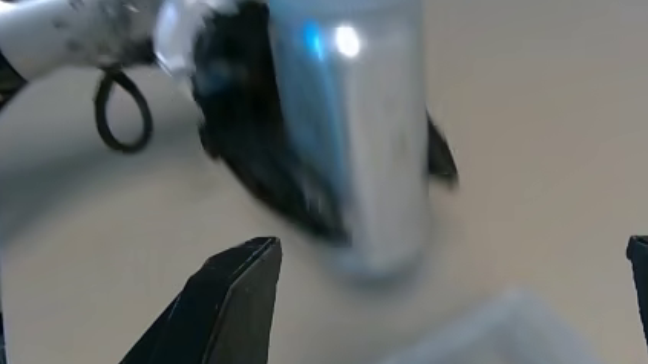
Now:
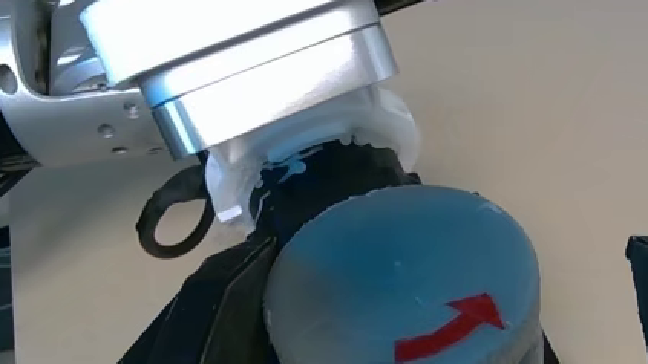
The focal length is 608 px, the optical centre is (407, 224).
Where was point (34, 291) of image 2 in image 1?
[11, 268]
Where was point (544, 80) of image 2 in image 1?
[468, 69]
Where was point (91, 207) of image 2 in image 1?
[63, 201]
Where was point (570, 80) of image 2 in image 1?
[490, 66]
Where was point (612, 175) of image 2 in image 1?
[530, 127]
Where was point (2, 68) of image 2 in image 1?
out of view
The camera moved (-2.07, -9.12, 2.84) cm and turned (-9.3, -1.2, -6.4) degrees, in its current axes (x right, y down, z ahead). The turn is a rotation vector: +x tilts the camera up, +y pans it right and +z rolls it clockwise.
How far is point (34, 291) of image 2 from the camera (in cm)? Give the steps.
Same point in image 1: (11, 268)
Lens distortion: small
With the camera's turn undone = (11, 268) rotated by (9.3, 1.2, 6.4) degrees = (29, 126)
Disparity in y = 126 - 291 = -165 px
Pixels from centre = 126 - 224 = -98 px
Depth = (focal length · move down - pixels from centre · move ahead) / disparity = (608 · (-9.12) - (-98) · 2.84) / (-165) = (-5544.96 - (-278.32)) / (-165) = -5266.64 / (-165) = 31.9 cm
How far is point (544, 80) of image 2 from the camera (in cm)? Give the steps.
Same point in image 1: (468, 69)
Lens distortion: small
With the camera's turn undone = (468, 69) rotated by (9.3, 1.2, 6.4) degrees = (508, -33)
Disparity in y = -33 - 80 = -113 px
Pixels from centre = -33 - 224 = -257 px
Depth = (focal length · move down - pixels from centre · move ahead) / disparity = (608 · (-9.12) - (-257) · 2.84) / (-113) = (-5544.96 - (-729.88)) / (-113) = -4815.08 / (-113) = 42.6 cm
